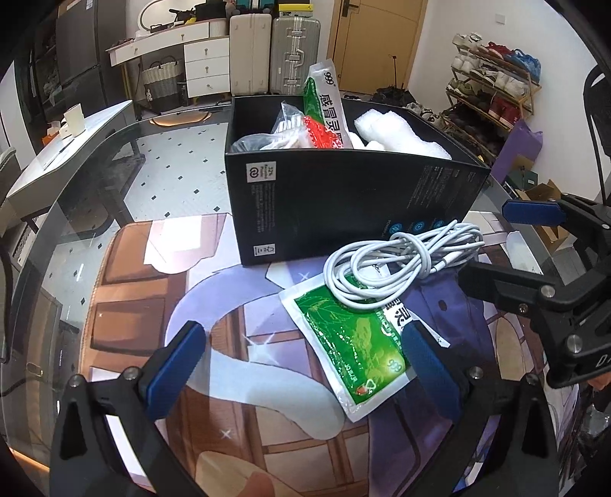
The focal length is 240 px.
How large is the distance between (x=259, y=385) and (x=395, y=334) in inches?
3.03

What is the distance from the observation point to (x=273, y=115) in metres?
0.17

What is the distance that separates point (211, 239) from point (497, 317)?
0.749 feet

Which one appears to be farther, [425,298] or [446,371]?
[425,298]

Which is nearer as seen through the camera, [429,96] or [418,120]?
[418,120]

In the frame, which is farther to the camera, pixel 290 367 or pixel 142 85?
pixel 142 85

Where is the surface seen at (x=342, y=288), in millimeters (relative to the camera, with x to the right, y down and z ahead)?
(20, 18, 124)

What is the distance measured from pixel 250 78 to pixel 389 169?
1853 millimetres

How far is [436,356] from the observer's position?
74 millimetres

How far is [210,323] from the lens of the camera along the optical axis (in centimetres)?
11.9

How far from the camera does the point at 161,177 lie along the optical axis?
0.88 meters

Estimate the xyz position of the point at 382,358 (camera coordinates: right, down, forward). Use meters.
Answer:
(0.040, 0.053, 0.108)

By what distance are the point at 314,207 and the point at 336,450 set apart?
0.13 m

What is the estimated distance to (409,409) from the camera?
0.323 ft

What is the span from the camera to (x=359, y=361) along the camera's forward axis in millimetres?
107

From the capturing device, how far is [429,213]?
0.15m

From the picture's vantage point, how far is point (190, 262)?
0.464 feet

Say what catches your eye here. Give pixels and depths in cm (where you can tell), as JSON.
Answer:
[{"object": "white dresser", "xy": [199, 61]}, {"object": "black box", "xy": [343, 199], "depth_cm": 12.1}, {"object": "shoe rack", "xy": [492, 88]}, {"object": "coiled white cable", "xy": [401, 260]}, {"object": "green sachet", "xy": [351, 340], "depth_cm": 11.4}]
